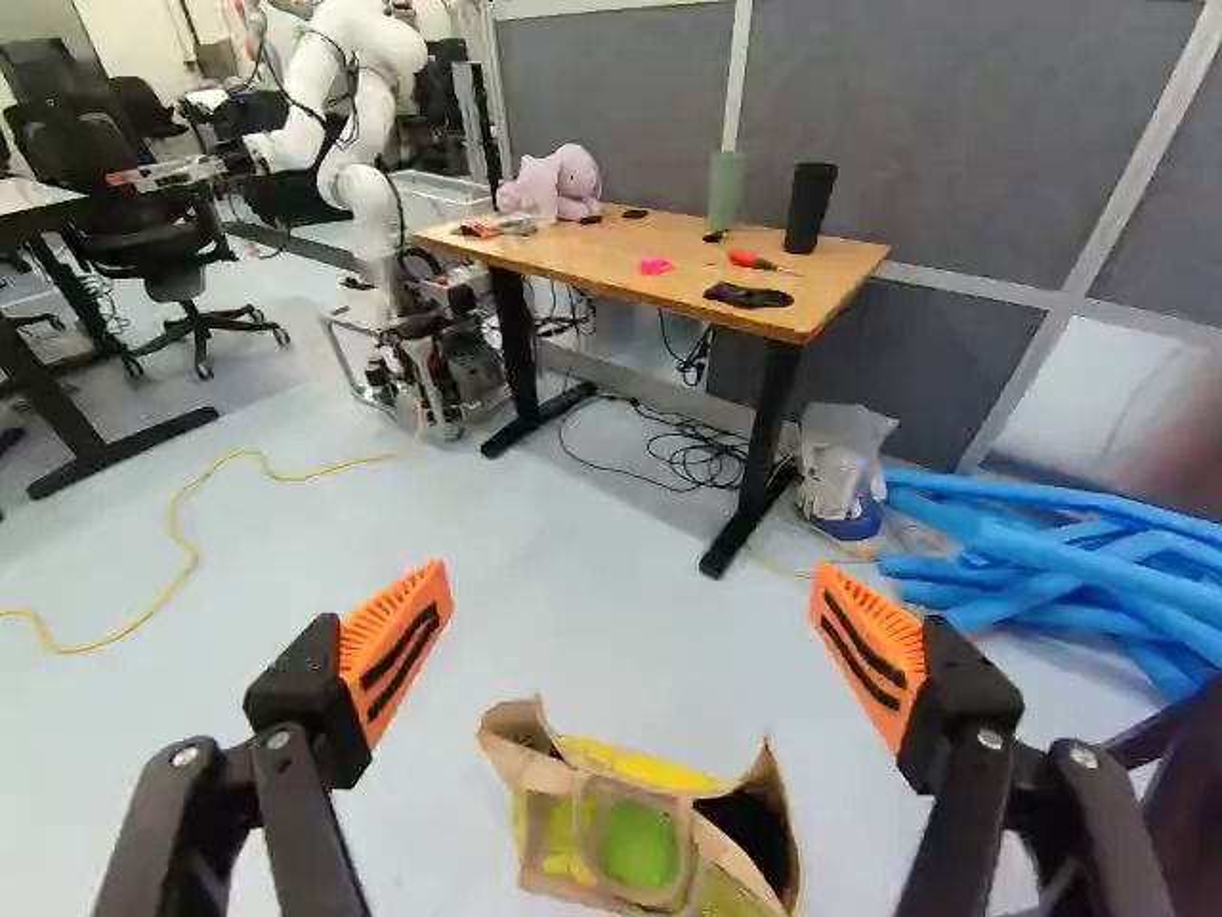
**Question:** What's the depth of the wood-topped table in this frame? Report lengths in centimetres. Tell me briefly.
**Answer:** Roughly 95.1 cm.

**Question:** What would the pink plush toy measure tip to tip? Report lengths in centimetres. Tell me briefly.
**Answer:** About 26.1 cm, I think.

**Question:** What's the camera's distance to the brown-and-yellow tote bag? Report lengths in centimetres. Tell me briefly.
**Answer:** Maybe 66.9 cm.

